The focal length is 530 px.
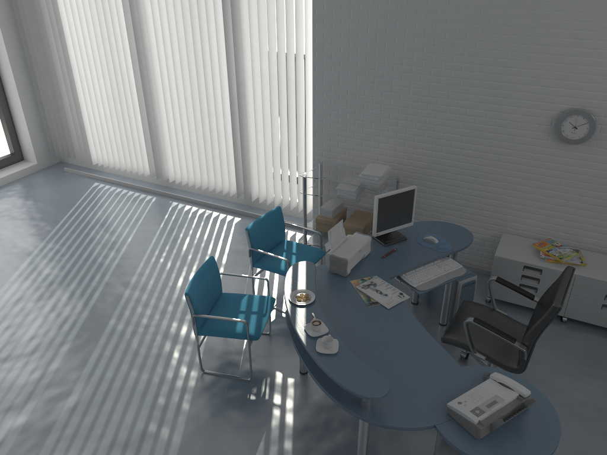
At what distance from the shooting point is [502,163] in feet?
14.6

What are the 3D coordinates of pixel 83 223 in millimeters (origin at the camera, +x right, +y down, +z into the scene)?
(-2479, -50, 5933)

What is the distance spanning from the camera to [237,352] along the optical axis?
406 cm

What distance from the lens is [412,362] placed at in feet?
9.45

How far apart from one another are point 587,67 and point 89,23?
16.9 feet

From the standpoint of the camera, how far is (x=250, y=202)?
624 cm

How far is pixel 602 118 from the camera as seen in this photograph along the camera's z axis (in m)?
3.97

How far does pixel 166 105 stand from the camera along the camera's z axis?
5995 millimetres

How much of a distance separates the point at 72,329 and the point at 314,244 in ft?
7.56

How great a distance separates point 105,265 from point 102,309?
28.8 inches

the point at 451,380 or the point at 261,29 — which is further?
the point at 261,29

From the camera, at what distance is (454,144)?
458cm

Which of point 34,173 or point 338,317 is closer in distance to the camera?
point 338,317

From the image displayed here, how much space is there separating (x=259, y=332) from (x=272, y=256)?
2.54 ft

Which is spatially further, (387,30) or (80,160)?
(80,160)

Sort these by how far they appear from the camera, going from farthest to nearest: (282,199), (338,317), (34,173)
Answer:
(34,173), (282,199), (338,317)

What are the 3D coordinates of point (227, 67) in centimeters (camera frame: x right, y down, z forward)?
(-77, -164, 537)

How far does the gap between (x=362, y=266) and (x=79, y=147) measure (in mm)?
4905

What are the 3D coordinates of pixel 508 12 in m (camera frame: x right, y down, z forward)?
(1.54, -1.62, 3.95)

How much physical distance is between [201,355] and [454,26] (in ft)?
10.7

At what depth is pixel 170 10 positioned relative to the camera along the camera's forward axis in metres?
5.44

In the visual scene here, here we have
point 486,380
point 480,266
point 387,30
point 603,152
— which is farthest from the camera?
point 480,266

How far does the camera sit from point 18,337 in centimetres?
423
